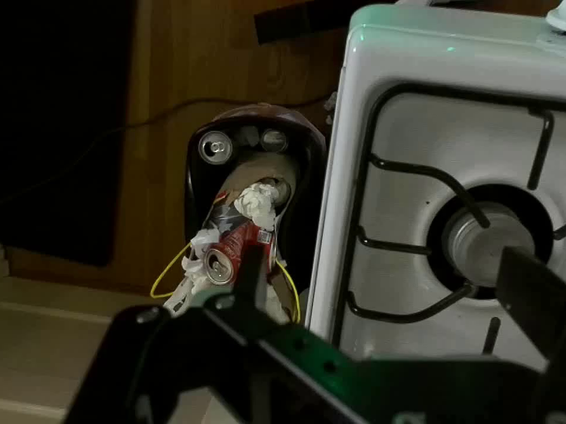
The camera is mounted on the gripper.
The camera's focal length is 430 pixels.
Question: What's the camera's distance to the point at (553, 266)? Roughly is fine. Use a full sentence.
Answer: Along the camera's viewing axis, the point at (553, 266) is 35 cm out.

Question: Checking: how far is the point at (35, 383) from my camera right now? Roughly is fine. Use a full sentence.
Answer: From the look of it, the point at (35, 383) is 104 cm from the camera.

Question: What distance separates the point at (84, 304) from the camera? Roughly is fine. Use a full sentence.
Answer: The distance from the camera to the point at (84, 304) is 139 cm.

